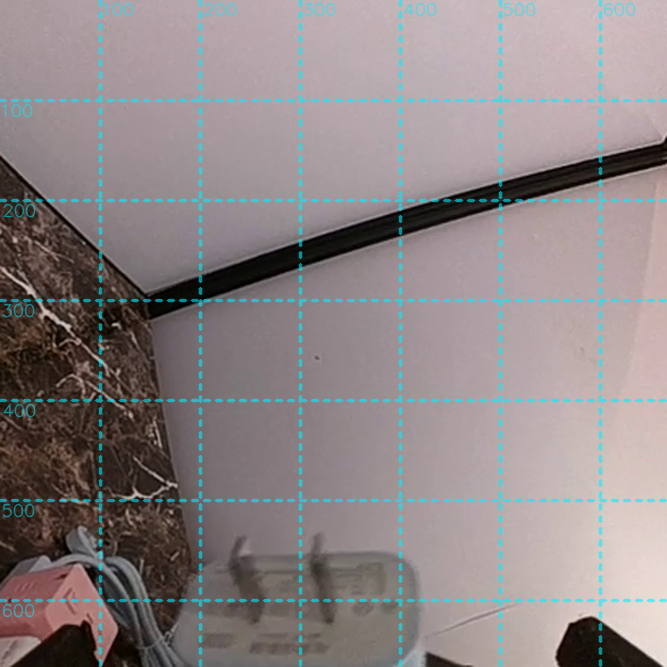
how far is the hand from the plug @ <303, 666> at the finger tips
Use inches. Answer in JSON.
{"estimate_in": 0.7}
